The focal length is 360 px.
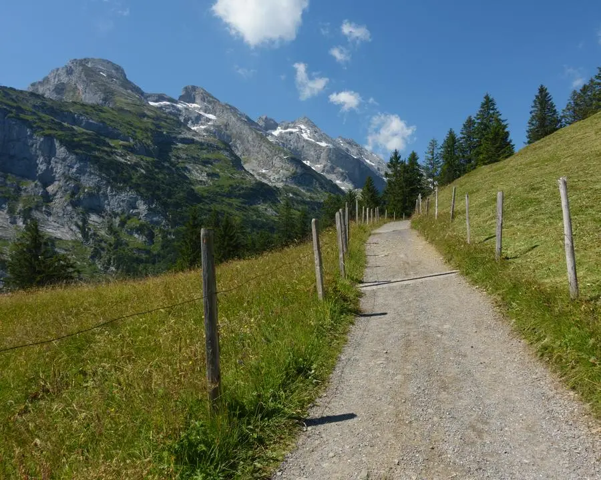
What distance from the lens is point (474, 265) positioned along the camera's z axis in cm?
1228

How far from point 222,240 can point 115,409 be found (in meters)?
57.3

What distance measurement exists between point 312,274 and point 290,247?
10.8 m

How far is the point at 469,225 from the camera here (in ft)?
62.3

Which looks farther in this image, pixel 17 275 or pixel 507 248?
pixel 17 275

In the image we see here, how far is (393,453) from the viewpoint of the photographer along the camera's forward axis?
165 inches

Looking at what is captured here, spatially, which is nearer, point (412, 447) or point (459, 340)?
point (412, 447)

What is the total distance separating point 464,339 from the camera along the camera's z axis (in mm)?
7453

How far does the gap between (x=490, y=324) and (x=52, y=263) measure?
46903 millimetres

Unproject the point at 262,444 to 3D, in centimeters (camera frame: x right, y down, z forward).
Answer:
(-48, 258, 450)

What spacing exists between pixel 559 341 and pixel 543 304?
4.70 feet

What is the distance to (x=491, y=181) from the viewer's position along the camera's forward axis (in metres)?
36.0

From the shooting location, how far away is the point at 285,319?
8.06 meters

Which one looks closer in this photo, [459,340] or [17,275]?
[459,340]

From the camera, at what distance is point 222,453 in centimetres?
410

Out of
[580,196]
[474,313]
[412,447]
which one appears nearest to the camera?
[412,447]

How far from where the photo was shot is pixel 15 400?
20.1 feet

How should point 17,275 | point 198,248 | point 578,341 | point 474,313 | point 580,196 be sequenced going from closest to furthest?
1. point 578,341
2. point 474,313
3. point 580,196
4. point 17,275
5. point 198,248

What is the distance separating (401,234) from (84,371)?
24.2 metres

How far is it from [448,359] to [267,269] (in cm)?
860

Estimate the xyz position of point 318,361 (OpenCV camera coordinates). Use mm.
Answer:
(337, 2227, 6551)

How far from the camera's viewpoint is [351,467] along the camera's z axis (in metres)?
4.02

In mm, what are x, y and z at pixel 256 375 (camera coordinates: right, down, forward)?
(-705, 2147, 5660)
